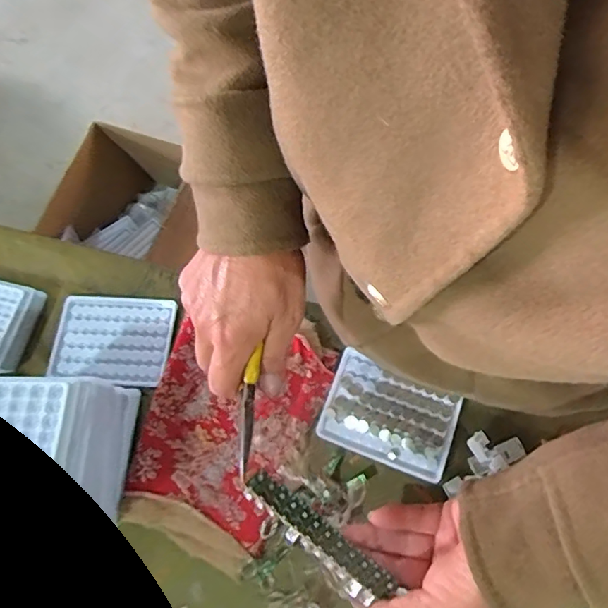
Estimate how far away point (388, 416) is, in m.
0.494
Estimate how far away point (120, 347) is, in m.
0.548
